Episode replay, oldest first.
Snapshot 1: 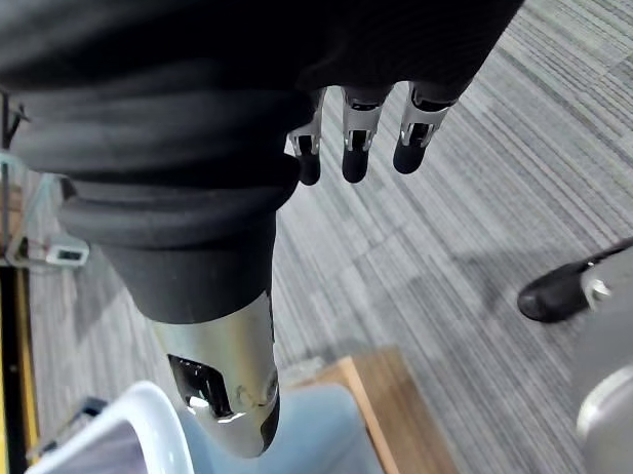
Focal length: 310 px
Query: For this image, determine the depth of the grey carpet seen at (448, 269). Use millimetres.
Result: 590
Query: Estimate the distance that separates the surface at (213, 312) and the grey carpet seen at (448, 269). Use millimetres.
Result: 590
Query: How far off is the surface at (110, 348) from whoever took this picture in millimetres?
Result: 1211
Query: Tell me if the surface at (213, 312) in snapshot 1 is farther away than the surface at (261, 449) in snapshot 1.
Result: no
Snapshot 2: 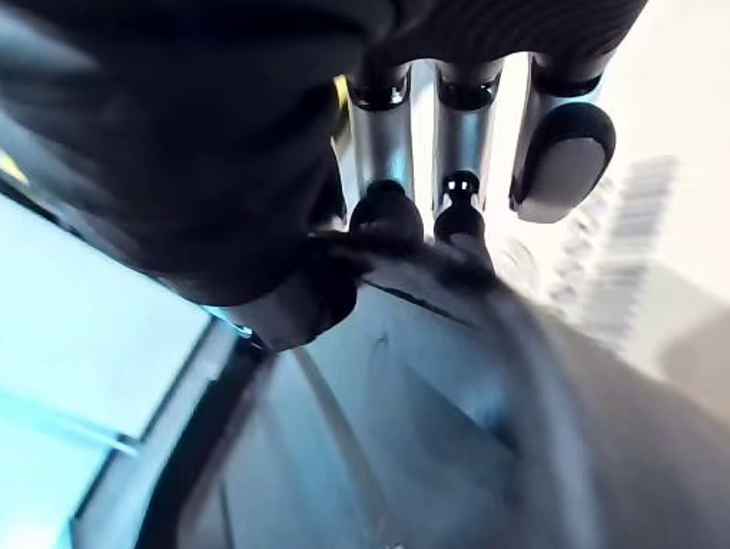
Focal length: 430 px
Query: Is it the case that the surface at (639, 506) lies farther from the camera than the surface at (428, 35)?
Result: yes
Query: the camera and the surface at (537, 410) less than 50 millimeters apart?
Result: no
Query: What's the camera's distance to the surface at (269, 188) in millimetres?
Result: 63
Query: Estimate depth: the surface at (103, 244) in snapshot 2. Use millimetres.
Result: 73
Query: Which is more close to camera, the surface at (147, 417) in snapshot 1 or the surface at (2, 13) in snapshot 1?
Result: surface at (2, 13) in snapshot 1
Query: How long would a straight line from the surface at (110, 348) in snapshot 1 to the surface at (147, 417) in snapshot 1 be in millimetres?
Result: 1253
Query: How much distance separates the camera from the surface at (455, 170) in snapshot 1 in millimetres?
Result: 617
